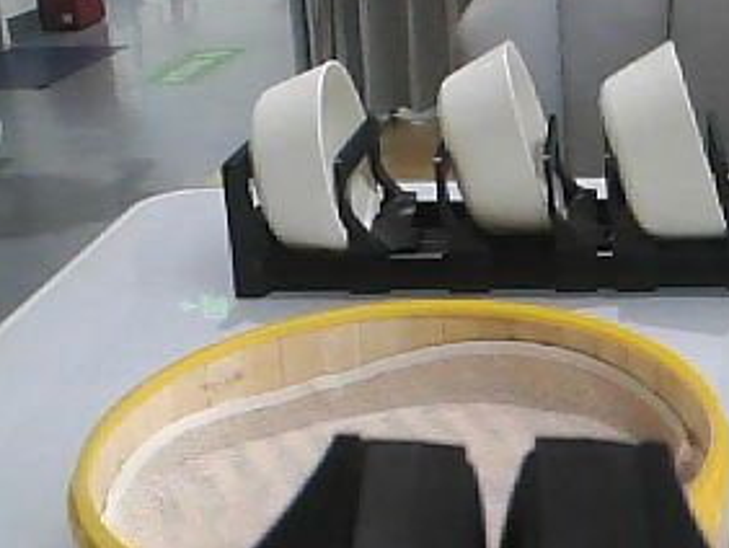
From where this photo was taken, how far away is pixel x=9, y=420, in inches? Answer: About 24.3 inches from the camera.
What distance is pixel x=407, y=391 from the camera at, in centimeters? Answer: 53.4 centimeters.
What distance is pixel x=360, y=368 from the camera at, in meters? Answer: That's 0.540 meters.
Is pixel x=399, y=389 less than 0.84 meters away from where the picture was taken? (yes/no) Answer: Yes
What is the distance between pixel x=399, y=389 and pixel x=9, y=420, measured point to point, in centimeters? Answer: That's roughly 19.9 centimeters.
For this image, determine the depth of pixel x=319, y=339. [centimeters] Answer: About 53.4 centimeters from the camera.
